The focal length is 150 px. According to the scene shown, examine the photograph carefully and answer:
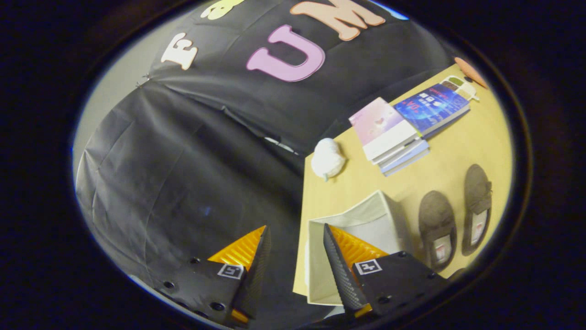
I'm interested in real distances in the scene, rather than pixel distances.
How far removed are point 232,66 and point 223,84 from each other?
12.5 cm

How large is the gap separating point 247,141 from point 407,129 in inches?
27.82

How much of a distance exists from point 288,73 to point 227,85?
32.5 cm

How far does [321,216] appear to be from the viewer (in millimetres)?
546

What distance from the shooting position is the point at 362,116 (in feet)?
1.522

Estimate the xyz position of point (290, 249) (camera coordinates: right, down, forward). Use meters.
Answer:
(-0.029, 0.435, 0.635)

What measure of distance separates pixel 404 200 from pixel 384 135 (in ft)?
0.687

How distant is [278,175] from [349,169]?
0.393 m

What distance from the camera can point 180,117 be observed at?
21.16 inches

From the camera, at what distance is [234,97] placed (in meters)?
0.658

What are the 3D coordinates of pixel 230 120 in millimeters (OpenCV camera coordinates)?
(-356, -316, 719)

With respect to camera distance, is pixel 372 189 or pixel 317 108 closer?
pixel 372 189

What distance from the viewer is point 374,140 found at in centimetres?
37.5

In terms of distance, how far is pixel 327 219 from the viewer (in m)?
0.312

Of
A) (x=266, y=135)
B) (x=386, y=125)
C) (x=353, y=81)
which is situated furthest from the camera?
(x=266, y=135)

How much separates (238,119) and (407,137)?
78.3 cm

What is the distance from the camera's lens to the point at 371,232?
0.348 meters

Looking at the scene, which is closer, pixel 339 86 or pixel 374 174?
pixel 374 174

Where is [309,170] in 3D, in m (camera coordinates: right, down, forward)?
(0.067, -0.005, 0.762)

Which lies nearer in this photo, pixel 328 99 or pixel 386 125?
pixel 386 125

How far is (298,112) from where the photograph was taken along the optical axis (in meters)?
0.737

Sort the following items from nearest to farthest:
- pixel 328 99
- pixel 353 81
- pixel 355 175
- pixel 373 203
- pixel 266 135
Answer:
pixel 373 203 < pixel 355 175 < pixel 353 81 < pixel 328 99 < pixel 266 135

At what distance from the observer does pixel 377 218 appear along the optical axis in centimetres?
35.0
